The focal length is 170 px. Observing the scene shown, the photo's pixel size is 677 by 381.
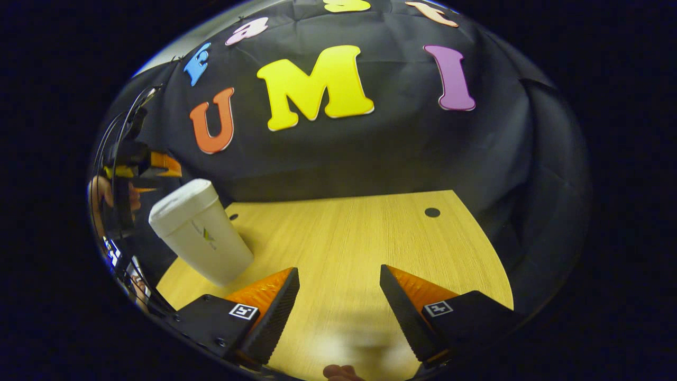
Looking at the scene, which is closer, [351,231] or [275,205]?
[351,231]

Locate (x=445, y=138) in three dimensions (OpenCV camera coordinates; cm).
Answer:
(34.7, -21.1, 44.3)

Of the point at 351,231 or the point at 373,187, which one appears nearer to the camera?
the point at 351,231

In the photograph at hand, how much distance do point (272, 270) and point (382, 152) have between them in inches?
20.29

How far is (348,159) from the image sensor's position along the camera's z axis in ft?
1.78

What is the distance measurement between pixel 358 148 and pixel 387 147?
9.5 cm

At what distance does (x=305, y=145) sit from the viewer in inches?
21.05

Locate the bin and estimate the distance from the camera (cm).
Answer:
[201,238], 28.2 cm

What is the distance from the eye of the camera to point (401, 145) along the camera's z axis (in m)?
0.49

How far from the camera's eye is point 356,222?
52.3cm

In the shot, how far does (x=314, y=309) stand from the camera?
0.28m

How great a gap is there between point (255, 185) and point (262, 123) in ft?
0.98

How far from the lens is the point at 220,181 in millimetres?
676

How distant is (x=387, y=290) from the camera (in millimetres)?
121

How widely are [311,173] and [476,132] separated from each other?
625 mm

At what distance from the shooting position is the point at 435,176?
535mm

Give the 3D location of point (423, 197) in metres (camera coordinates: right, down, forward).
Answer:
(0.311, 0.007, 0.570)

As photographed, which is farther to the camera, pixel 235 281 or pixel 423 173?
pixel 423 173
